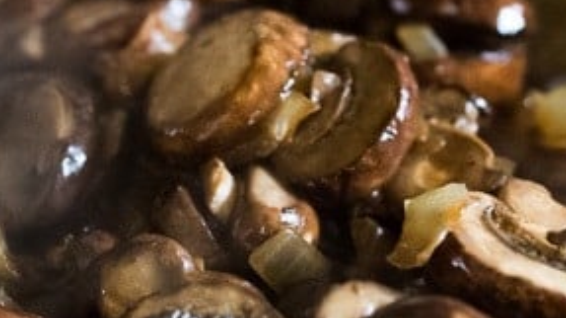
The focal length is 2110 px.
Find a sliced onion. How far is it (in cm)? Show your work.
Position in the image: (426, 224)
Opposite edges: (397, 267), (456, 184)
Size in pixels = √((456 - 397)² + (267 - 184)²) = 102 px
Physical size ≈ 1.7 cm
Distance = focal length × physical size / size in pixels = 2110 × 1.7 / 102 = 35.2 cm
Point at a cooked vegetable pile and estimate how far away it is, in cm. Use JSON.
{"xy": [336, 143], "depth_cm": 36.0}
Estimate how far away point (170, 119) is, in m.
0.364
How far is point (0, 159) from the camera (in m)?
0.371
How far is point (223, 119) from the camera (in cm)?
35.9
